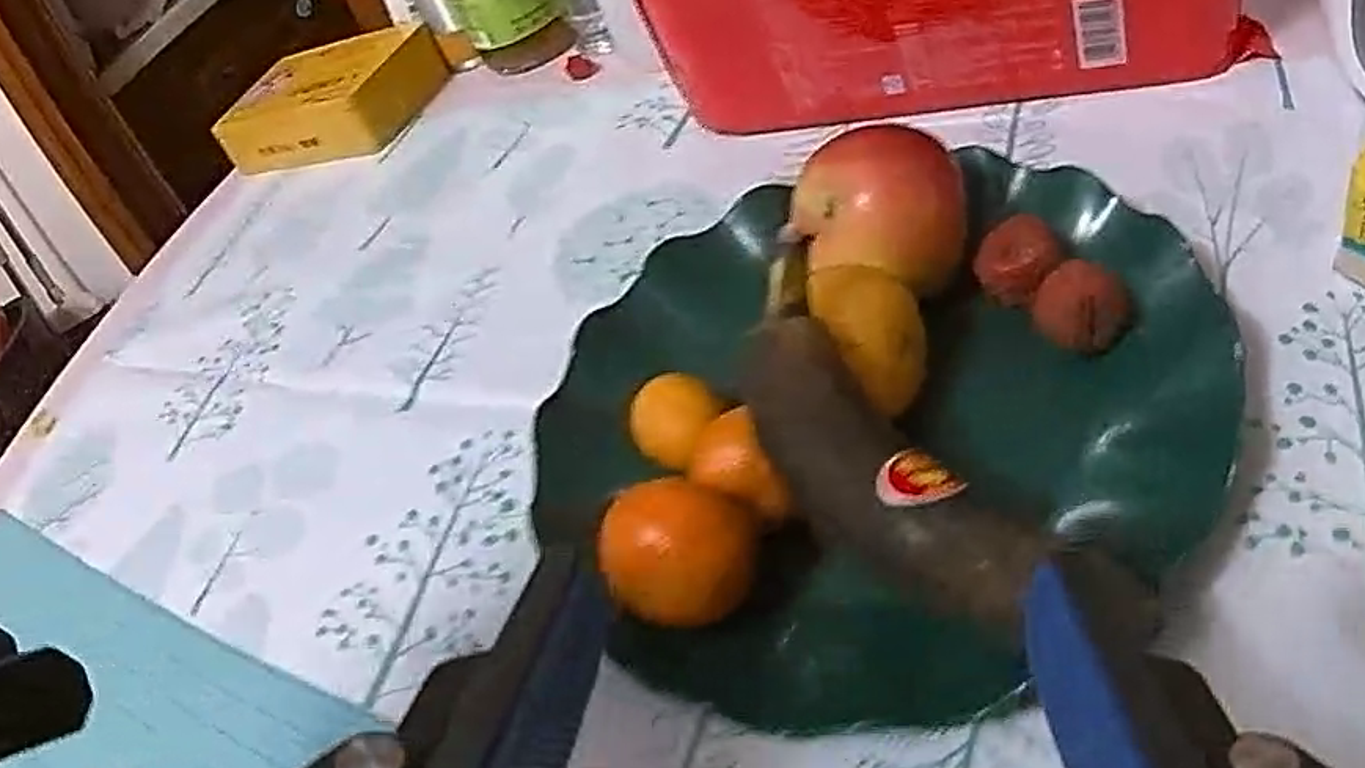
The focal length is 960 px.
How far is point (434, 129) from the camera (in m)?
0.610
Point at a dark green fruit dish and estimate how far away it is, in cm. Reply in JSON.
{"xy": [1119, 448], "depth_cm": 29.1}
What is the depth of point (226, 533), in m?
0.380
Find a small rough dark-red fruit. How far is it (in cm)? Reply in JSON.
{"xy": [1084, 307], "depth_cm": 30.8}
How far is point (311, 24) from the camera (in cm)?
152.1
